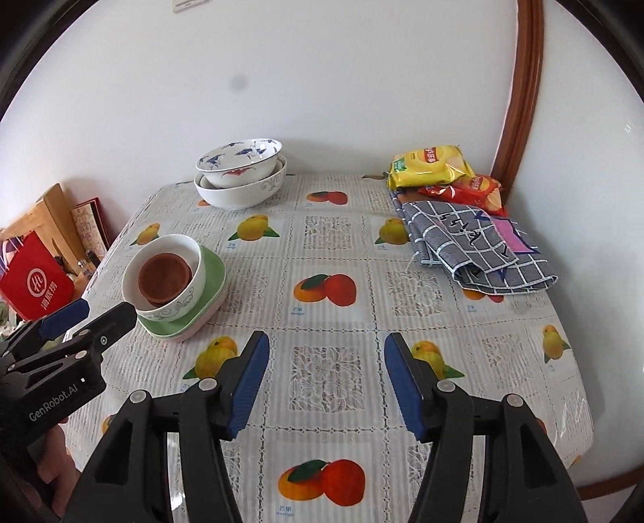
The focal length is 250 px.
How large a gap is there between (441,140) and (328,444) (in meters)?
0.669

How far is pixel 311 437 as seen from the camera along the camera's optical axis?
0.209m

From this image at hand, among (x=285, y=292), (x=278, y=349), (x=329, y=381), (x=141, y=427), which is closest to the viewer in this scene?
(x=141, y=427)

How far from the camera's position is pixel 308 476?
181 millimetres

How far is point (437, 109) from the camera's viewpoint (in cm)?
46.2

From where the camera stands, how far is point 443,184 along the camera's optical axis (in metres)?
0.462

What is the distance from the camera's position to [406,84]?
0.425 meters

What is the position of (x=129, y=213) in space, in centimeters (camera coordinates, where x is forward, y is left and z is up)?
(61.0, 65.6, 20.2)

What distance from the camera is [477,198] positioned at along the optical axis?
43.2cm

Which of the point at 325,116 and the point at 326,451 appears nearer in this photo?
the point at 326,451

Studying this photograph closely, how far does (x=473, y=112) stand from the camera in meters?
0.453

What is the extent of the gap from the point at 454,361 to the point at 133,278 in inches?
16.74

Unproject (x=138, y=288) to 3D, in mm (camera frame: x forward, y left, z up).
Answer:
(254, 246, -18)

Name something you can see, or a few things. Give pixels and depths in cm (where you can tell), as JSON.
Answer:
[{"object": "blue-patterned bowl", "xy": [238, 159], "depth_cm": 50.4}, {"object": "folded grey checked cloth", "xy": [478, 250], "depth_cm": 35.8}, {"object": "fruit-print tablecloth", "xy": [333, 250], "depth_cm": 38.8}, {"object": "red paper bag", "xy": [36, 281]}, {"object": "small brown dish", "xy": [164, 276], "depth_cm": 26.8}, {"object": "larger white bowl", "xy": [238, 197], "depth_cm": 41.2}]

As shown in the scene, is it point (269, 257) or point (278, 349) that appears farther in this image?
point (269, 257)

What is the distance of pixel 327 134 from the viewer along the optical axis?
20.44 inches

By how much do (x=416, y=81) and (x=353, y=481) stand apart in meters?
0.712

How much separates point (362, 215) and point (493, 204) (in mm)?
283
